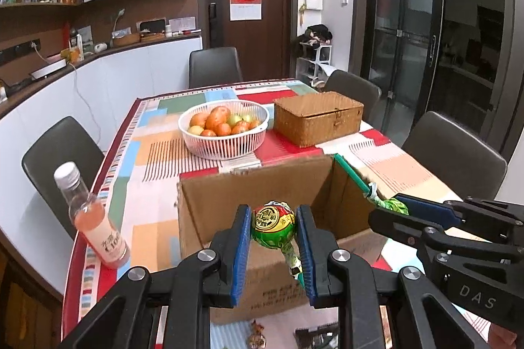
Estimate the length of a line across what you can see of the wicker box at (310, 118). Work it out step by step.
Physical span: about 29.1 cm
Opposite edges: (273, 126), (364, 109)
Apparent span = sqrt((364 - 273)^2 + (126 - 109)^2) = 93 px
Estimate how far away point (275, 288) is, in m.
0.215
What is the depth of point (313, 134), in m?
0.631
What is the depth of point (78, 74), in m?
1.072
